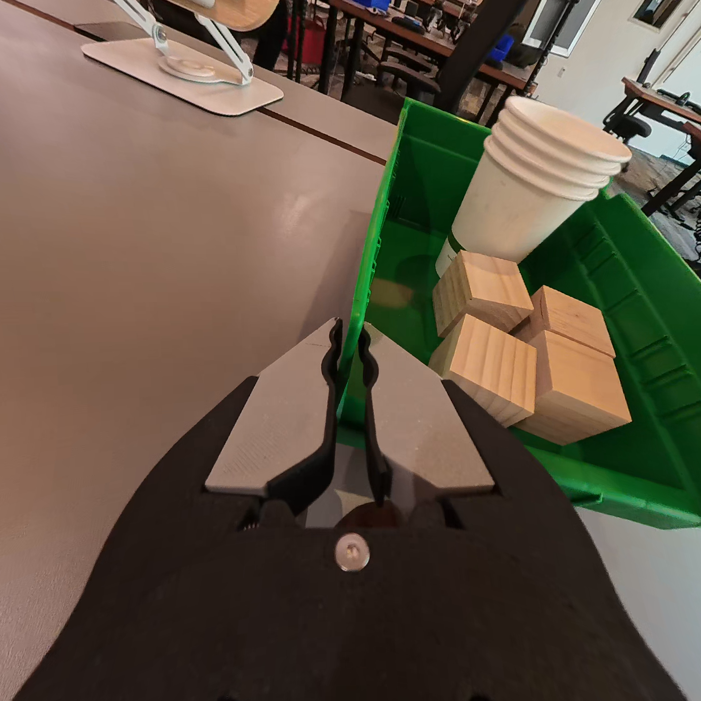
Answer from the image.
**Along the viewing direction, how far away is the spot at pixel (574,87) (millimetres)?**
4557mm

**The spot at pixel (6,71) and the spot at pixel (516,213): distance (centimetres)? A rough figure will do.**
54cm

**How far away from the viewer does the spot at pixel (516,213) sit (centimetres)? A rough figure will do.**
21cm

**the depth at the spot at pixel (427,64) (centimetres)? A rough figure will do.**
143cm

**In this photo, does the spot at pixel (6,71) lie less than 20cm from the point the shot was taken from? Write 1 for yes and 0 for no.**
0

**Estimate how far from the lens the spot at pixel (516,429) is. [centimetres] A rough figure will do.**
20cm

